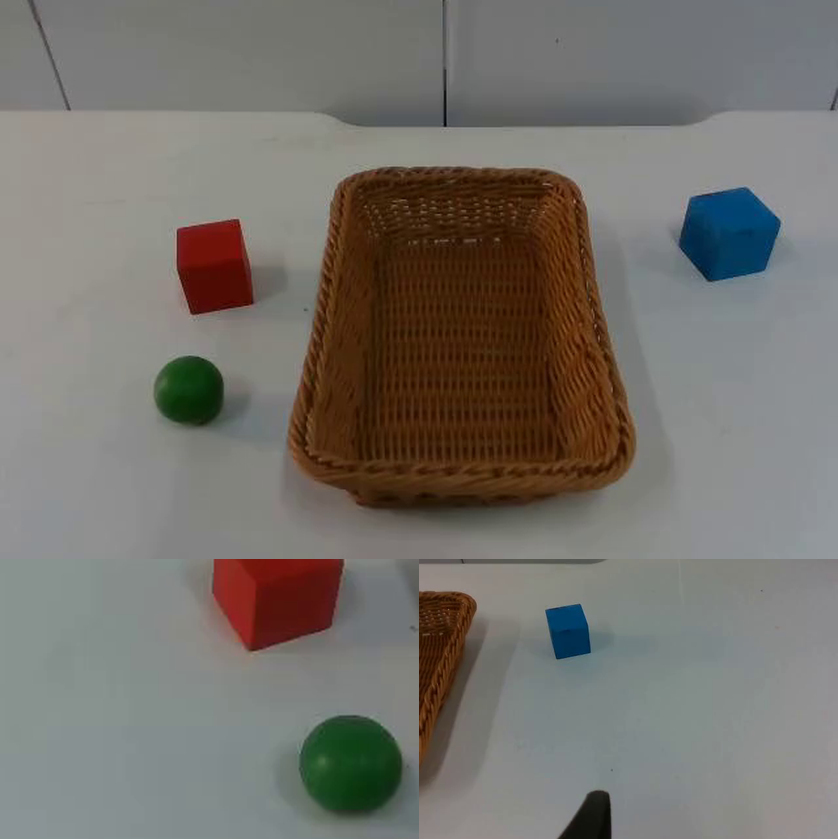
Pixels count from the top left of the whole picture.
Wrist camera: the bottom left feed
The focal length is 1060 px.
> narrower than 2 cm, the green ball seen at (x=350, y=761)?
no
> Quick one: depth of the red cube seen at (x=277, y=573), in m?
0.513 m
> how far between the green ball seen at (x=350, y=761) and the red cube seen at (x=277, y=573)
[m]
0.108 m
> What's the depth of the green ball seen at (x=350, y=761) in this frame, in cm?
45.4 cm
